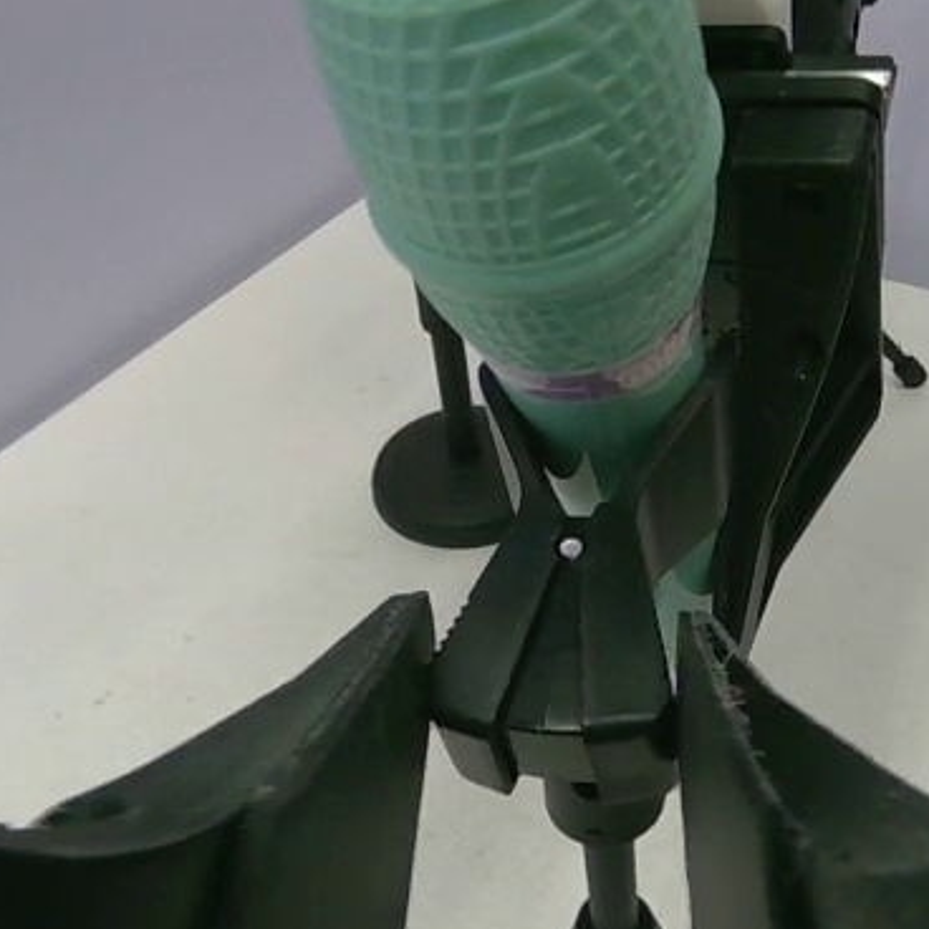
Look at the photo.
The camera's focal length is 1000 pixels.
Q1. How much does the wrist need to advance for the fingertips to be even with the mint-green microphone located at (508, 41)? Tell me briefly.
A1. Something like 2.3 cm.

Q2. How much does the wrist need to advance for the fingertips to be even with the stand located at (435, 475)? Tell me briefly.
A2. Something like 28.7 cm.

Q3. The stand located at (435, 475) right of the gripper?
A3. no

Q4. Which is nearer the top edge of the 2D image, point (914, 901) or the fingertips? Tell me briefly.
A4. The fingertips are closer to the top edge than point (914, 901).

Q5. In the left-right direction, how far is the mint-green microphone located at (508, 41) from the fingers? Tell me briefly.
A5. 0.4 cm to the left, more or less.

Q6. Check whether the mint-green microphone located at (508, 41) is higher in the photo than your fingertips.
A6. Yes.

